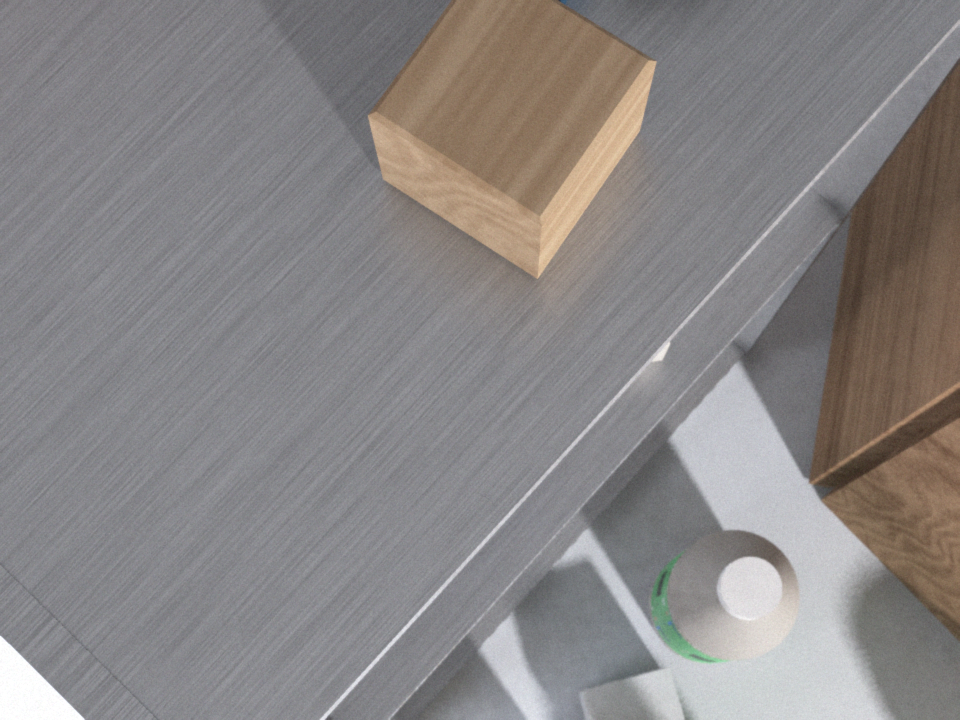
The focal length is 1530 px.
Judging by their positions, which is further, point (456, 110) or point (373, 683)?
point (373, 683)

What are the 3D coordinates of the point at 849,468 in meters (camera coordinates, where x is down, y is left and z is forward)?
(0.061, -0.207, 0.858)

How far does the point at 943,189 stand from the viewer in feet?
2.37

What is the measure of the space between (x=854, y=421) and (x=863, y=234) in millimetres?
139

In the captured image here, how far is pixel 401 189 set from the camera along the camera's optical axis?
381 millimetres

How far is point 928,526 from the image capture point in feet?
2.61

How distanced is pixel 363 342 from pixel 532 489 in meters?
0.06

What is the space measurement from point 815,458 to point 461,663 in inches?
9.69

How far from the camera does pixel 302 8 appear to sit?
0.39 m

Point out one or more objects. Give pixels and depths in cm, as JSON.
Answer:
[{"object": "cube", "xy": [511, 121], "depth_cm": 33.8}]

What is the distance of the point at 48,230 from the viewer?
383mm

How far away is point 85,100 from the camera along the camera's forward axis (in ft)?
1.28

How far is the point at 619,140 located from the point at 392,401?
83mm

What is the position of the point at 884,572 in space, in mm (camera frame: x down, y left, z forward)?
(128, -244, 925)

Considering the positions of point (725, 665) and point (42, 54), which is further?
point (725, 665)

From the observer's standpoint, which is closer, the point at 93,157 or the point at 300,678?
the point at 300,678

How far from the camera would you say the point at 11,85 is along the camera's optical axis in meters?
0.39

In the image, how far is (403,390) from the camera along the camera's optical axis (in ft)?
1.22
